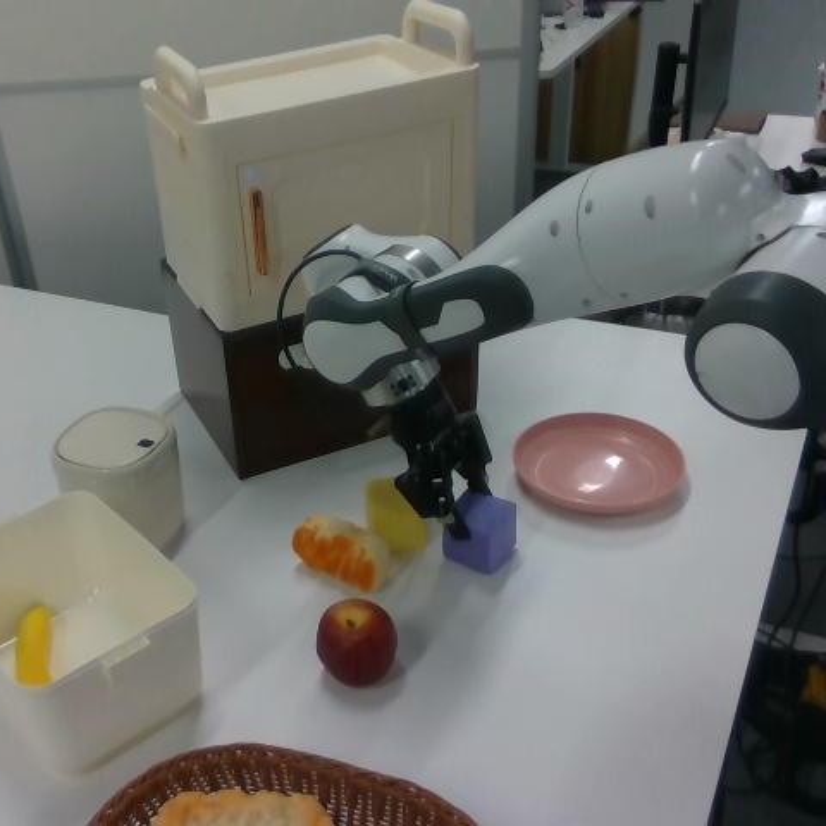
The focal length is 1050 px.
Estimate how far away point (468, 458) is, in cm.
114.0
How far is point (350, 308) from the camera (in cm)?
92.2
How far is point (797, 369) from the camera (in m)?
0.628
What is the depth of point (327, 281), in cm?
104.9
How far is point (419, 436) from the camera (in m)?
1.094
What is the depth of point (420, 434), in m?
1.093
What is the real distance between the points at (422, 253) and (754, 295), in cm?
38.0
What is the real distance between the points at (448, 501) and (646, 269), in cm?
43.3
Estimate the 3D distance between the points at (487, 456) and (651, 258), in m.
0.466
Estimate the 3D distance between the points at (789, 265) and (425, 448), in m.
0.498
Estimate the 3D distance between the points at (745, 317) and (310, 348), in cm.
41.1
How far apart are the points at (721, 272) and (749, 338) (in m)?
0.099
